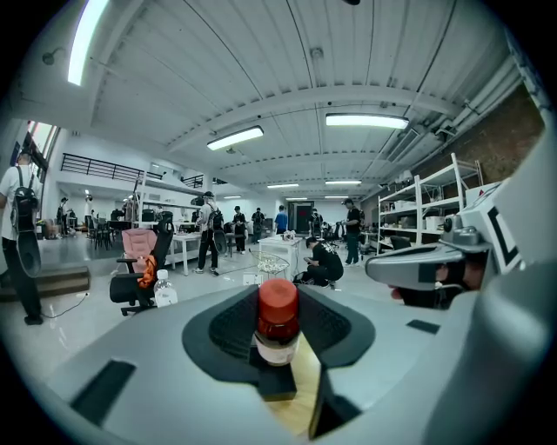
quick check: point [363, 122] or point [339, 146] closer to cam?
Point [363, 122].

Need to know if point [244, 204] is further from the camera than point [349, 269].
Yes.

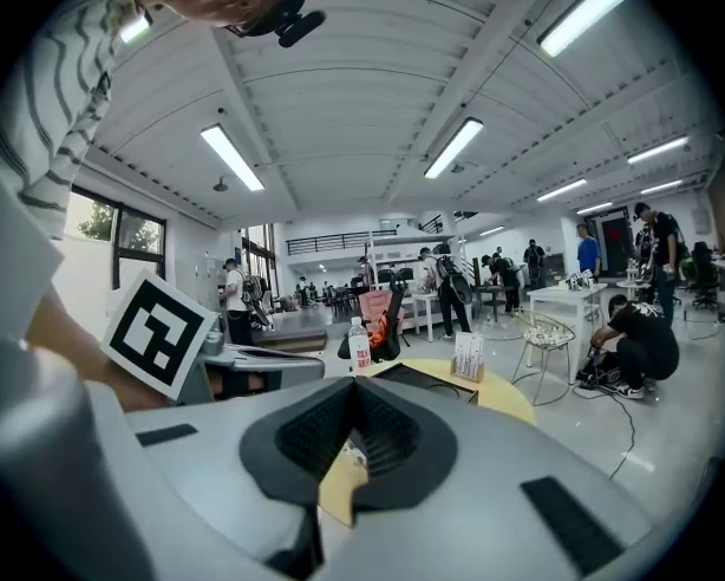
quick check: point [348, 198] or the card stand @ [466, 356] closer to cam?
The card stand @ [466, 356].

Need to know if point [319, 190] is further from the camera than point [209, 306].
Yes.

